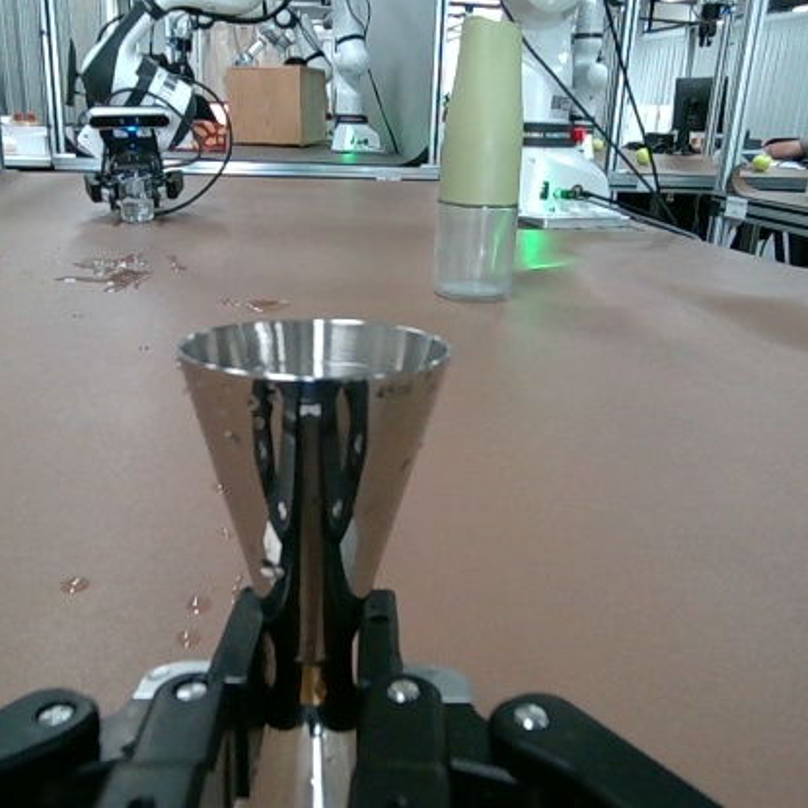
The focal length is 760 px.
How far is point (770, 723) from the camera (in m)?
0.206
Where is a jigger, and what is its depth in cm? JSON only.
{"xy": [310, 407], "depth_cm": 10.9}
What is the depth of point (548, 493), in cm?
33.2
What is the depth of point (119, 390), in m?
0.430
